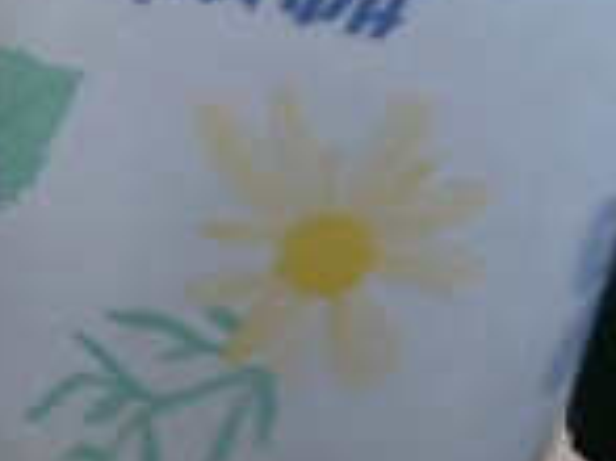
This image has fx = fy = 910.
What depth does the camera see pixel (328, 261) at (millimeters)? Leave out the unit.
64
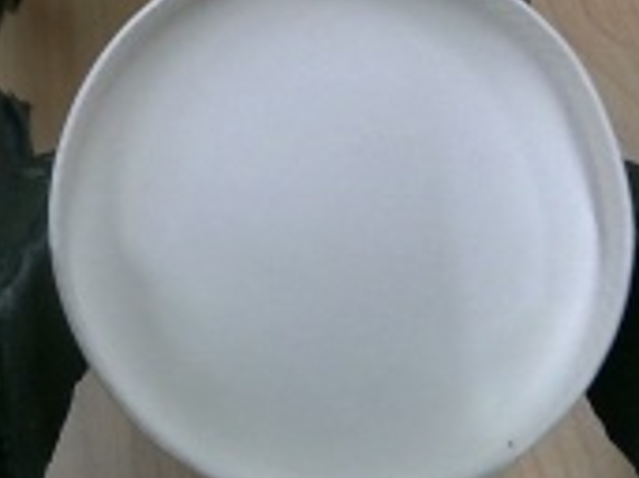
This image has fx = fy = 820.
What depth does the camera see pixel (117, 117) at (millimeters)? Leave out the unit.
77
